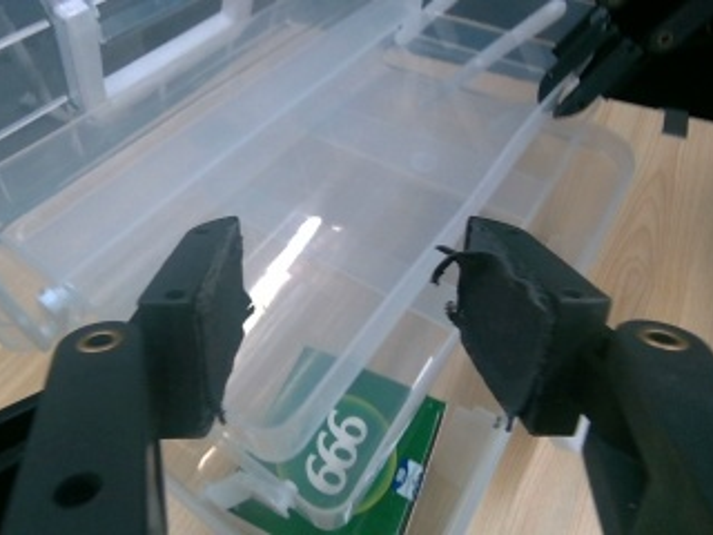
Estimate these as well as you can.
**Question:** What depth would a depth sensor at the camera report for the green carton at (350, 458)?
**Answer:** roughly 21.7 cm

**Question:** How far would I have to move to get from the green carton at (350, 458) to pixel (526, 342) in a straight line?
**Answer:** roughly 15.3 cm

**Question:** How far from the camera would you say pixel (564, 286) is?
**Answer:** roughly 8.3 cm

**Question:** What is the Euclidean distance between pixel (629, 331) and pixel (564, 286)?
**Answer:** roughly 1.1 cm

